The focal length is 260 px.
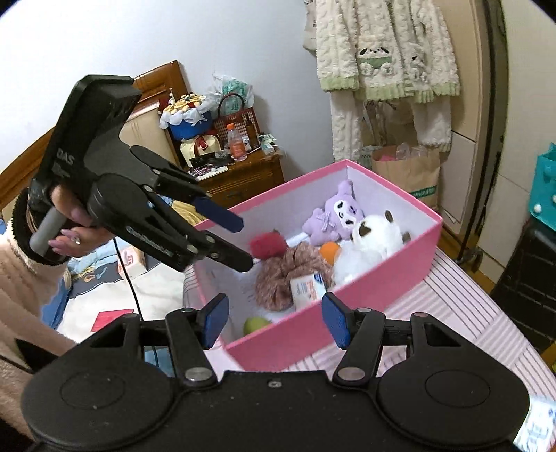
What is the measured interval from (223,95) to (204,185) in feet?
1.44

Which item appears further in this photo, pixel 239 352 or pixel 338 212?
pixel 338 212

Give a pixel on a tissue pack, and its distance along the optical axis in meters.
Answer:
(308,288), 0.309 meters

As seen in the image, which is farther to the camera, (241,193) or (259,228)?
(241,193)

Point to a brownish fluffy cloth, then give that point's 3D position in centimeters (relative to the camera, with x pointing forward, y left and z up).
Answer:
[285, 274], at (35.1, -1.5, -4.8)

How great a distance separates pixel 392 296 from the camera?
0.974 ft

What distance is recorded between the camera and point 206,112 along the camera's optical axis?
3.368 ft

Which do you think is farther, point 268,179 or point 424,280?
point 268,179

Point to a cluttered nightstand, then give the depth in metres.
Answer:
(243, 177), 1.070 metres

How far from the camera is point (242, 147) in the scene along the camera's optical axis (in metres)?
1.05

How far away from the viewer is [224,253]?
0.646 ft

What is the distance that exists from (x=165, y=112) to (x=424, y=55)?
106.2 centimetres

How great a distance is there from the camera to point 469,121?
752 mm

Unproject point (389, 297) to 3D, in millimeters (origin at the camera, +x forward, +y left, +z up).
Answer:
(292, -141, -71)

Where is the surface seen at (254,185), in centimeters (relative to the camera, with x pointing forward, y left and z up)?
(110.6, 8.7, 23.3)

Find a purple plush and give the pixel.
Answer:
[333,212]

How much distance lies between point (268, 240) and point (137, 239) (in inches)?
9.57

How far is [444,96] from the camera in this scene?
0.75 metres

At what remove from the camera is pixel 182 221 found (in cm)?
17.2

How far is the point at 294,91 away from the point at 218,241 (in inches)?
51.65

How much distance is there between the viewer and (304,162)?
1.50m

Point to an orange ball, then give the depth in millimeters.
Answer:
(328, 250), 353 millimeters

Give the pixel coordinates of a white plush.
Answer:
(371, 239)
